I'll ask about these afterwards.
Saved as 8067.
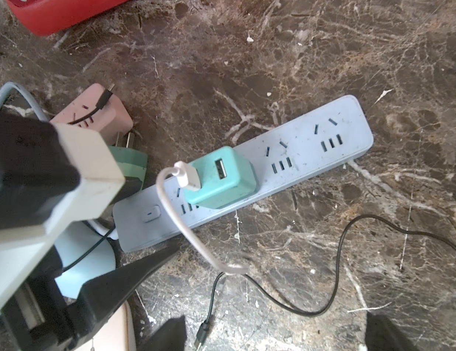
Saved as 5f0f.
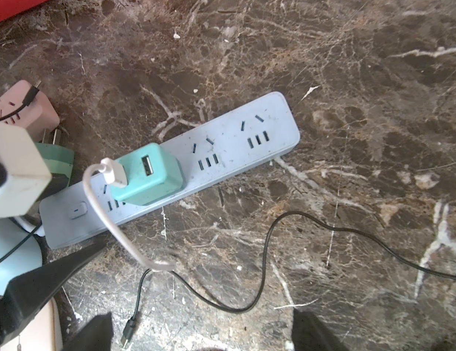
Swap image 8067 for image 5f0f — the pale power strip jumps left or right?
left

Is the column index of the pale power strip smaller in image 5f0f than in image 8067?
yes

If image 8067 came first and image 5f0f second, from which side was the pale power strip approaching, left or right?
right

